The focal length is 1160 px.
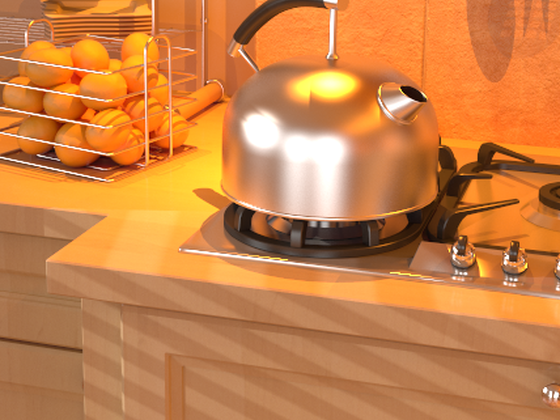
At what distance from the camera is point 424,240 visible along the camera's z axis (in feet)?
4.10

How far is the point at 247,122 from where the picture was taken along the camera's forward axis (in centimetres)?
121

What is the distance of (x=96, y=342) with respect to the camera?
1.26 metres

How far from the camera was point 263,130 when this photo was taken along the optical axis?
119 cm

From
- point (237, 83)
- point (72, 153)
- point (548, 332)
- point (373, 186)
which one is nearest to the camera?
point (548, 332)

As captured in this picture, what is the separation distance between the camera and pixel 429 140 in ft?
4.02

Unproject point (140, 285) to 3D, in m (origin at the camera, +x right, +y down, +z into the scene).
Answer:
(-0.14, 0.08, 1.18)

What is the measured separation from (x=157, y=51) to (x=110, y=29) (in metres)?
0.16

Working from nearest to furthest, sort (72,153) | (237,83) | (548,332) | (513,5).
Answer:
(548,332) → (72,153) → (513,5) → (237,83)

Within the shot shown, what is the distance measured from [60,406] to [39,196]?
272 millimetres

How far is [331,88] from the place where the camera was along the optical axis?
119 cm

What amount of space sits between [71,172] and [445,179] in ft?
1.55

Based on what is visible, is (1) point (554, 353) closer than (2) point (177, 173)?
Yes

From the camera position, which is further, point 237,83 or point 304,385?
point 237,83

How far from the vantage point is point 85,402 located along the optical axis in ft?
4.23

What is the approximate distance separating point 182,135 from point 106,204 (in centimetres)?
23

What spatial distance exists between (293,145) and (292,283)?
14cm

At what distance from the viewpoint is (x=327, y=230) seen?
4.11 feet

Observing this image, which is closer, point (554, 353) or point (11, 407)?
point (554, 353)

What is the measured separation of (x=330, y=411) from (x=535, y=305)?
0.24 meters

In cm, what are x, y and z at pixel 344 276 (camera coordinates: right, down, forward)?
(6, 7, 117)

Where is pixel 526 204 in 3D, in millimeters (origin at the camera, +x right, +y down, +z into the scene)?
(288, -6, 1348)

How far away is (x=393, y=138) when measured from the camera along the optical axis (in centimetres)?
118
